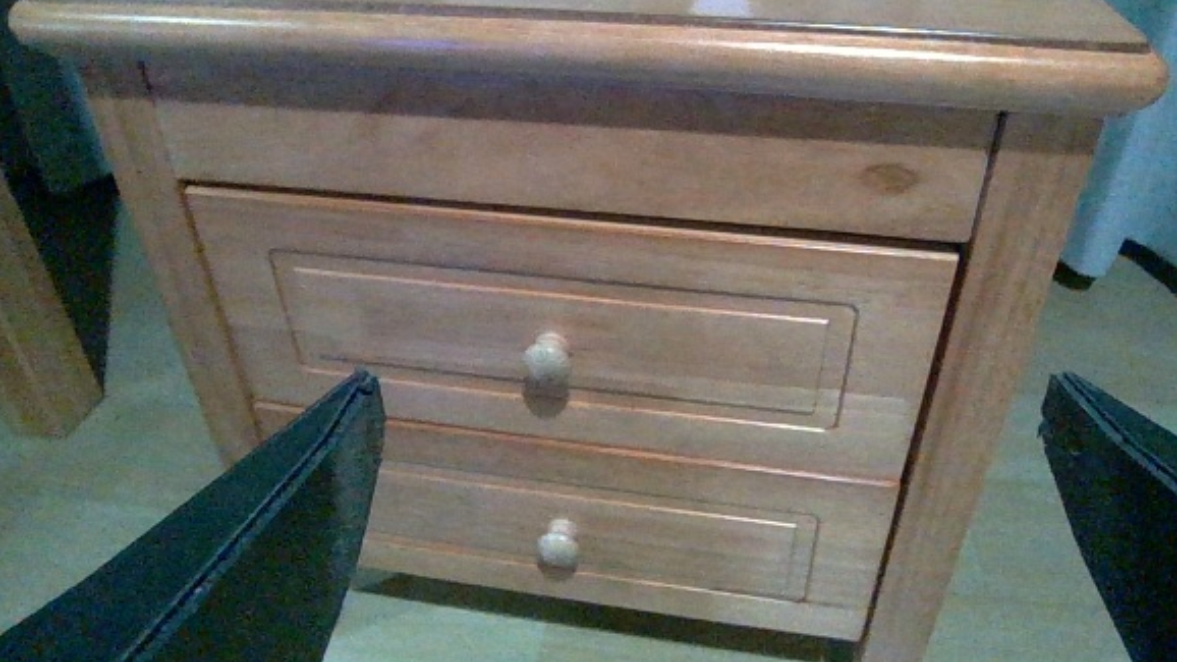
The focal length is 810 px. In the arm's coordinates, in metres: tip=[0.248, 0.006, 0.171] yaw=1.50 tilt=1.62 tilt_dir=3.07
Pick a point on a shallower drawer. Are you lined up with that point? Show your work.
Shallower drawer: at (583, 526)
Going straight down, the gripper lands at: (704, 550)
Error right in the image ≈ -0.056 m
Error up in the image ≈ 0.278 m
Image right, in the arm's axes = (cos(yaw), sin(yaw)) = (cos(1.50), sin(1.50)) = (0.071, 0.997)
Image up, in the arm's axes = (-sin(yaw), cos(yaw)) = (-0.997, 0.071)
Move = error right · image right + error up · image up = -0.056 · (0.071, 0.997) + 0.278 · (-0.997, 0.071) = (-0.281, -0.036) m
New position = tip + move = (0.248, 0.006) + (-0.281, -0.036) = (-0.033, -0.030) m
Distance to move = √((-0.281)² + (-0.036)²) = 0.283 m
Lined up (within 0.02 m)? 0.283 ≥ 0.02, so no
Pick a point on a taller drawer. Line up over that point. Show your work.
Taller drawer: at (571, 324)
Going straight down, the gripper lands at: (704, 550)
Error right in the image ≈ -0.051 m
Error up in the image ≈ 0.264 m
Image right, in the arm's axes = (cos(yaw), sin(yaw)) = (cos(1.50), sin(1.50)) = (0.071, 0.997)
Image up, in the arm's axes = (-sin(yaw), cos(yaw)) = (-0.997, 0.071)
Move = error right · image right + error up · image up = -0.051 · (0.071, 0.997) + 0.264 · (-0.997, 0.071) = (-0.267, -0.032) m
New position = tip + move = (0.248, 0.006) + (-0.267, -0.032) = (-0.019, -0.026) m
Distance to move = √((-0.267)² + (-0.032)²) = 0.269 m
Lined up before moving (within 0.02 m)? 0.269 ≥ 0.02, so no
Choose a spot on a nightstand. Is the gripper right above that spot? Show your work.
Nightstand: at (603, 31)
Going straight down, the gripper lands at: (704, 550)
Error right in the image ≈ -0.025 m
Error up in the image ≈ 0.238 m
Image right, in the arm's axes = (cos(yaw), sin(yaw)) = (cos(1.50), sin(1.50)) = (0.071, 0.997)
Image up, in the arm's axes = (-sin(yaw), cos(yaw)) = (-0.997, 0.071)
Move = error right · image right + error up · image up = -0.025 · (0.071, 0.997) + 0.238 · (-0.997, 0.071) = (-0.239, -0.008) m
New position = tip + move = (0.248, 0.006) + (-0.239, -0.008) = (0.009, -0.002) m
Distance to move = √((-0.239)² + (-0.008)²) = 0.239 m
Lined up (within 0.02 m)? 0.239 ≥ 0.02, so no
